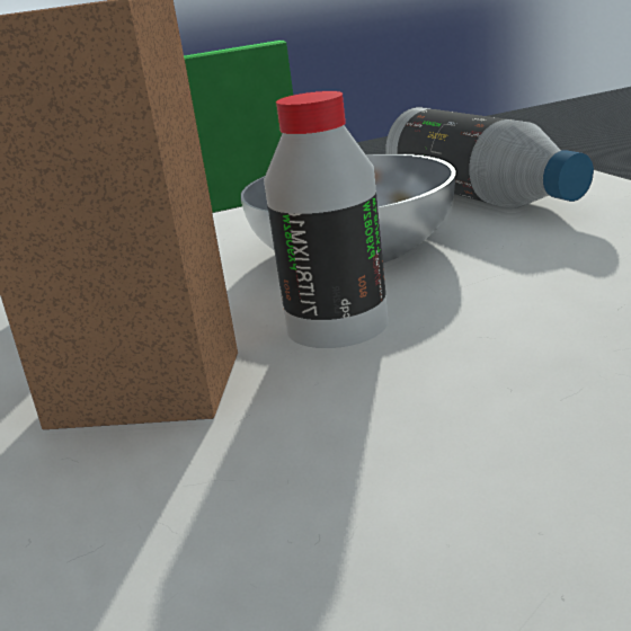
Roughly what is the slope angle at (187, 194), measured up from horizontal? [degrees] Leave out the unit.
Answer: 90
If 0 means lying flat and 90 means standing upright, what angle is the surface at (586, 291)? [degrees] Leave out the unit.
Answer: 0
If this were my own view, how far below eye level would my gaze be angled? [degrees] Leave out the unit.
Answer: 24
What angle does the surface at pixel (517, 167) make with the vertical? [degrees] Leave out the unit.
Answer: 16
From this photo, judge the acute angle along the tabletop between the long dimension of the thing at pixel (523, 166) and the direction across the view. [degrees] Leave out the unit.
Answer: 60
